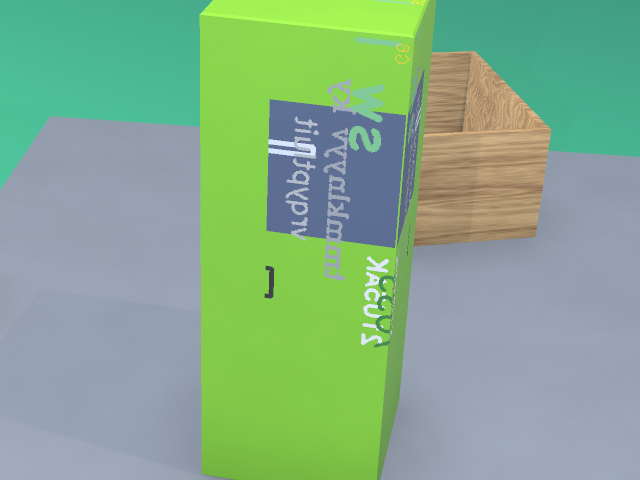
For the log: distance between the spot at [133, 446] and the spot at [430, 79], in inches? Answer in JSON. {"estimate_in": 13.7}
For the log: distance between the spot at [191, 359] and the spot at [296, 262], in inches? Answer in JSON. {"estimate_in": 5.8}
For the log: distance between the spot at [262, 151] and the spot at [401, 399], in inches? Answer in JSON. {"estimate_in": 6.9}
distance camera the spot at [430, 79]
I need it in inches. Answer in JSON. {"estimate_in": 30.1}
